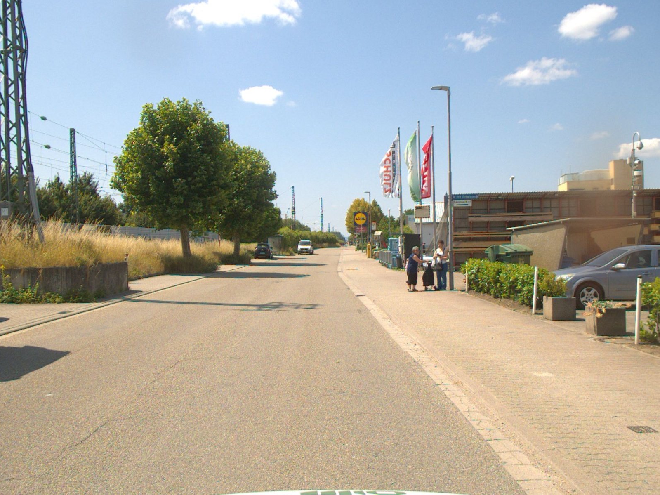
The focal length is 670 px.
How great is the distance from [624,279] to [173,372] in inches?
462

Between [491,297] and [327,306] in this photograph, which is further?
[491,297]

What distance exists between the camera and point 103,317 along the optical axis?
14.5 metres

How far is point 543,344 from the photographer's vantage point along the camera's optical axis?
33.0ft

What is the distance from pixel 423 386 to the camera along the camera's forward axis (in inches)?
290

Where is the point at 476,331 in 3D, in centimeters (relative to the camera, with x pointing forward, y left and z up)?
(1158, -253, -139)

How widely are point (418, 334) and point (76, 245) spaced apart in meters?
10.8

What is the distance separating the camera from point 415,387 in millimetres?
7288

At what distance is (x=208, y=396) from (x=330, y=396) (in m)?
1.26

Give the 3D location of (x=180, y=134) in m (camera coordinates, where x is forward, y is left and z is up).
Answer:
(35.69, 8.04, 5.80)

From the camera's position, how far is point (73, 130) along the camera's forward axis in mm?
67187

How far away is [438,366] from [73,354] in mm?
5195

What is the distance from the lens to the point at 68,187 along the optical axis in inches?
2989

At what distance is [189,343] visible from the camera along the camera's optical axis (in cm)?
1062

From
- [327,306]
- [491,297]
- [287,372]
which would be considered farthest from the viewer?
[491,297]

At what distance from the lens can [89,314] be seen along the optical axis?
49.4 ft

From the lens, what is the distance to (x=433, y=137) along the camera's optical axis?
39.9 m

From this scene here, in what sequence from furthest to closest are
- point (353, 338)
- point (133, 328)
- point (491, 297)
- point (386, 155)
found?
1. point (386, 155)
2. point (491, 297)
3. point (133, 328)
4. point (353, 338)

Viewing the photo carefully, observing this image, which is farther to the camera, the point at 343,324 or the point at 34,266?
the point at 34,266

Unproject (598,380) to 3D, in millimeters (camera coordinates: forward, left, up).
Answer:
(7586, -3034, -1427)

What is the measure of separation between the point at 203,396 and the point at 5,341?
5635mm

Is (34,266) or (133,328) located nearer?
(133,328)

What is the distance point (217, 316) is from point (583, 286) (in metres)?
8.57
